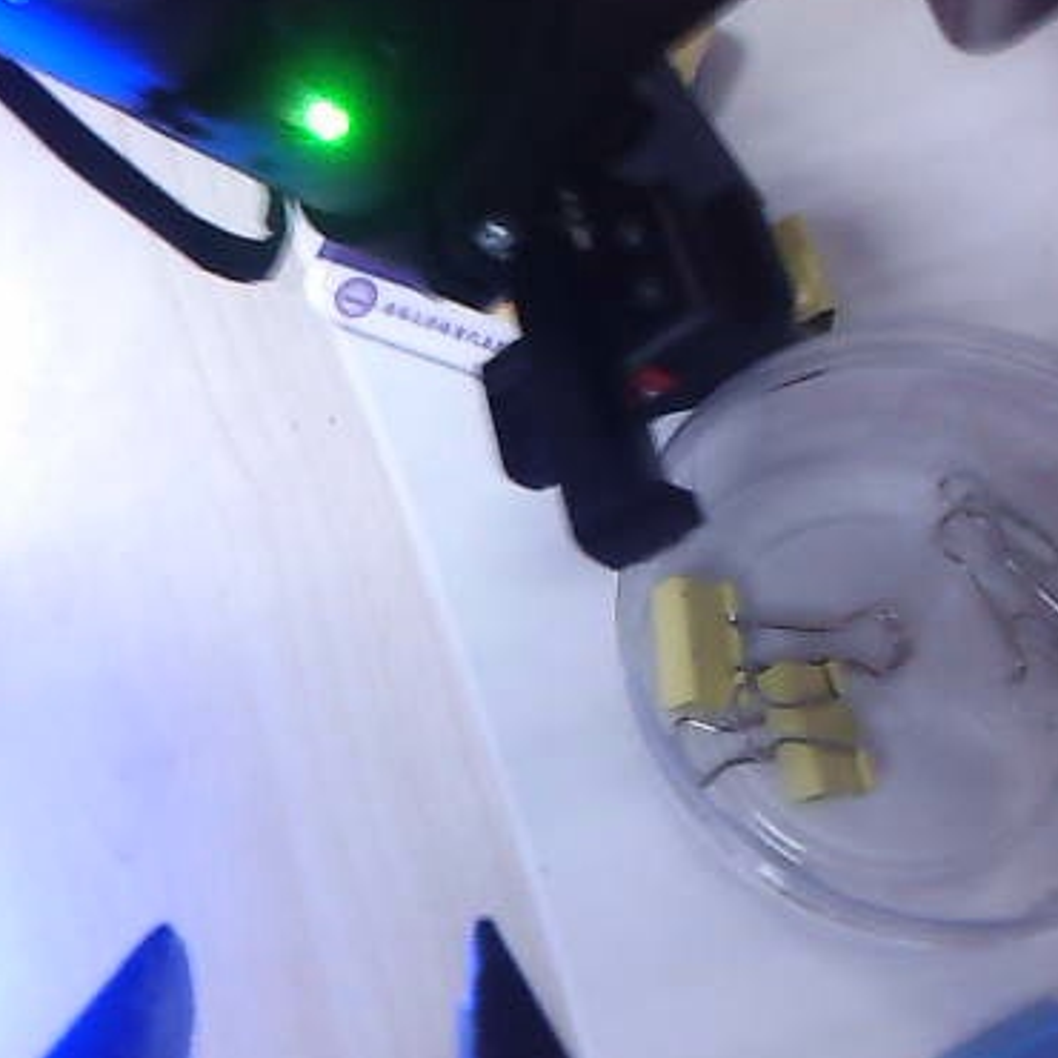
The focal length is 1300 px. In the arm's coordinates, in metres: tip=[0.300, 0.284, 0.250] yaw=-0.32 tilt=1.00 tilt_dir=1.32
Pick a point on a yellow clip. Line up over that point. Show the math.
Yellow clip: at (690, 610)
Spot straight below the gripper: (517, 1013)
Error right in the picture ≈ 0.036 m
Error up in the picture ≈ 0.074 m
Picture right, in the arm's axes = (cos(yaw), sin(yaw)) = (cos(-0.32), sin(-0.32)) = (0.949, -0.315)
Picture up, in the arm's axes = (-sin(yaw), cos(yaw)) = (0.315, 0.949)
Move = error right · picture right + error up · picture up = 0.036 · (0.949, -0.315) + 0.074 · (0.315, 0.949) = (0.057, 0.059) m
Goal = tip + move = (0.300, 0.284) + (0.057, 0.059) = (0.357, 0.343) m
Distance to move = √(0.057² + 0.059²) = 0.082 m
Lined up already (within 0.02 m)? 0.082 ≥ 0.02, so no
